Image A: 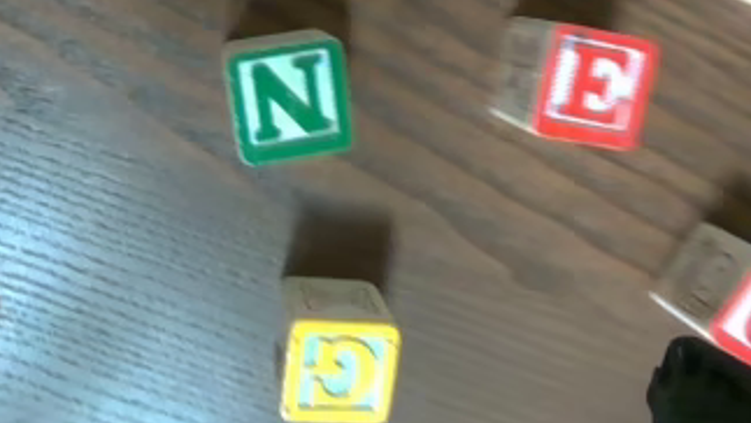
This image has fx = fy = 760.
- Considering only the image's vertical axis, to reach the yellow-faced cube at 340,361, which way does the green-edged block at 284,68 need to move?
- Down
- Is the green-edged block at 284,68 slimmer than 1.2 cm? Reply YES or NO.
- NO
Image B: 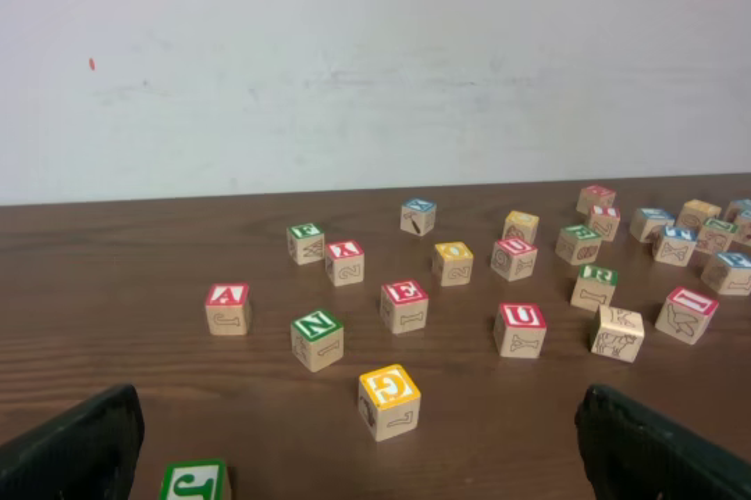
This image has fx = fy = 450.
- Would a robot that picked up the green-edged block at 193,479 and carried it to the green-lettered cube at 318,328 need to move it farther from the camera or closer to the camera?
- Farther
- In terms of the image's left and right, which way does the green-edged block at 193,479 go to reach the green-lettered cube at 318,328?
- Right
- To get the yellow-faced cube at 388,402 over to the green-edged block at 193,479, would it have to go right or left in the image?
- Left
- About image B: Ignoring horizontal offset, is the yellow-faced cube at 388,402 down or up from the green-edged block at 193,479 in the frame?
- Up
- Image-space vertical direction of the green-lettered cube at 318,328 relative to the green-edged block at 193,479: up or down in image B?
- Up
